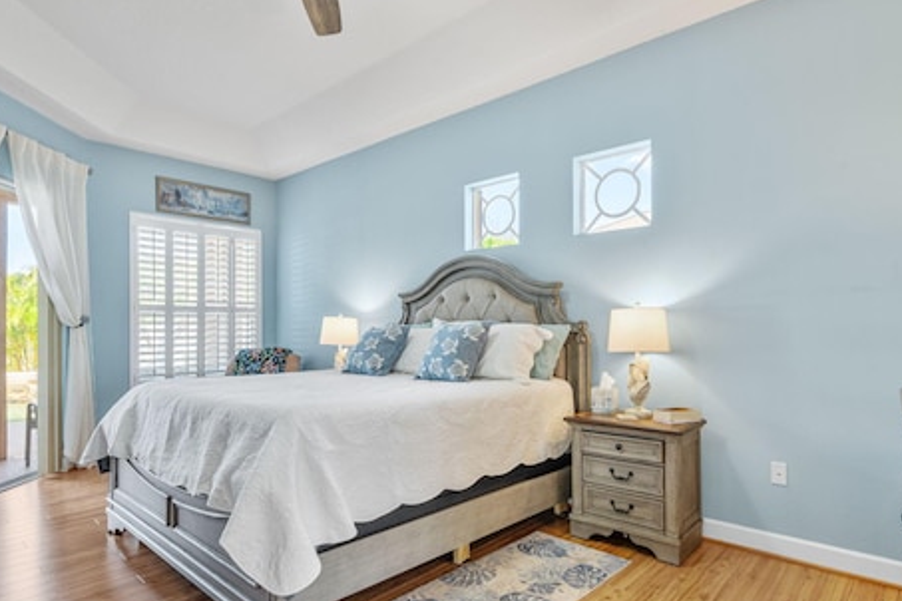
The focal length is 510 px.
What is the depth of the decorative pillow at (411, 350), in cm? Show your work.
Edge pixels: (424, 324), (405, 374)
True size ≈ 39.0 cm
Apparent size = √((424 − 405)² + (374 − 324)²) = 53 px
Depth = focal length × true size / apparent size = 510 × 39.0 / 53 = 375.3 cm
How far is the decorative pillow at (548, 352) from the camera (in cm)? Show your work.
Edge pixels: (555, 324), (545, 380)
True size ≈ 36.8 cm
Apparent size = √((555 − 545)² + (380 − 324)²) = 57 px
Depth = focal length × true size / apparent size = 510 × 36.8 / 57 = 329.3 cm
